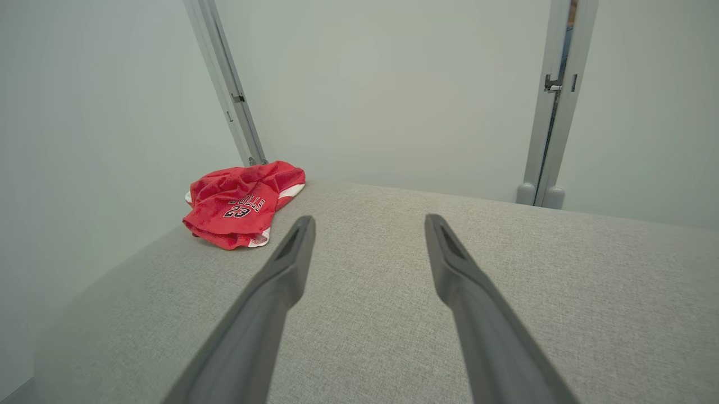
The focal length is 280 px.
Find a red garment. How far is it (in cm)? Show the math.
Position in the image: (236, 198)
Edges: (187, 215), (289, 200)
Size in pixels = √((289 - 187)² + (215 - 200)²) = 103 px
Actual size ≈ 16.6 cm
Distance = focal length × actual size / size in pixels = 280 × 16.6 / 103 = 45.1 cm
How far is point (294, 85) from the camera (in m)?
0.924
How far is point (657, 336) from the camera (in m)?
0.218
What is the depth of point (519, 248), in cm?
33.2
